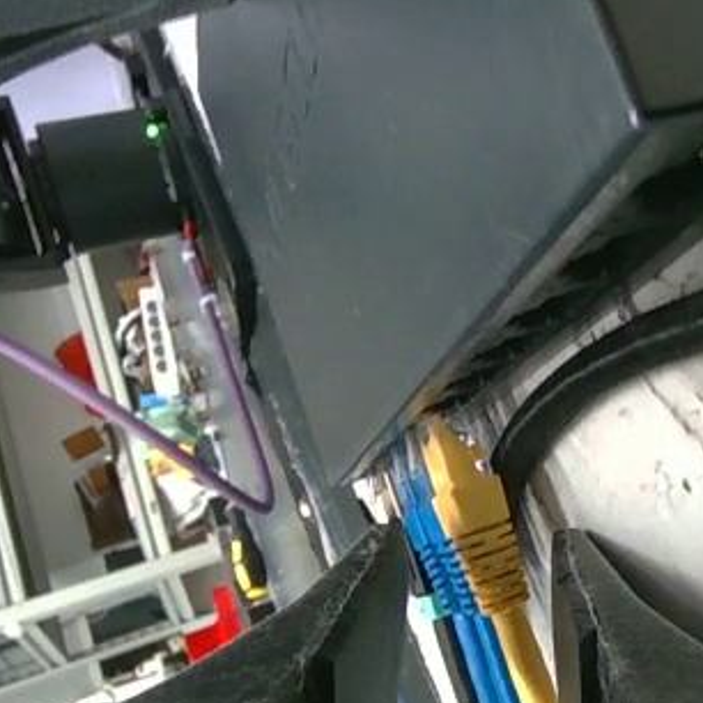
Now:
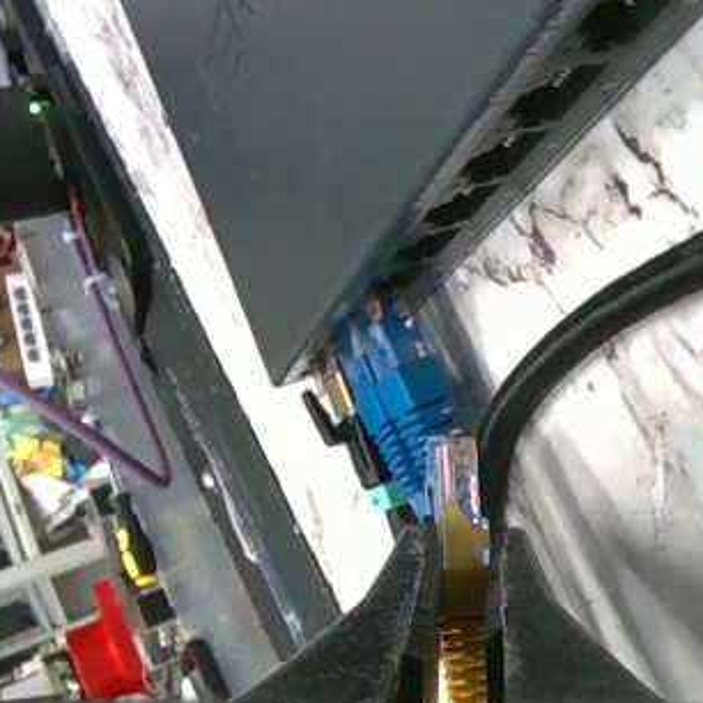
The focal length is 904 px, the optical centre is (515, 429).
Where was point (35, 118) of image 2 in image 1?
[152, 141]
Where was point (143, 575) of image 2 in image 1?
[254, 587]
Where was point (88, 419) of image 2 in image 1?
[210, 429]
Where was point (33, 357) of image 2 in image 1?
[161, 368]
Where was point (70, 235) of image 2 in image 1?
[187, 254]
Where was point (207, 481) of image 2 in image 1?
[304, 511]
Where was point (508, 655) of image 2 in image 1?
on the gripper
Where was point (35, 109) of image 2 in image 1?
[152, 131]
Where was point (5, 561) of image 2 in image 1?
[140, 557]
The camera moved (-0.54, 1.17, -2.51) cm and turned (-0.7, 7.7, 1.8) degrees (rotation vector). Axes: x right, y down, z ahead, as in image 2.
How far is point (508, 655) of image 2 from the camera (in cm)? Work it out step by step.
Same point in image 1: it moves with the camera, so can't triangulate
Depth by eye ≈ 9.0 cm
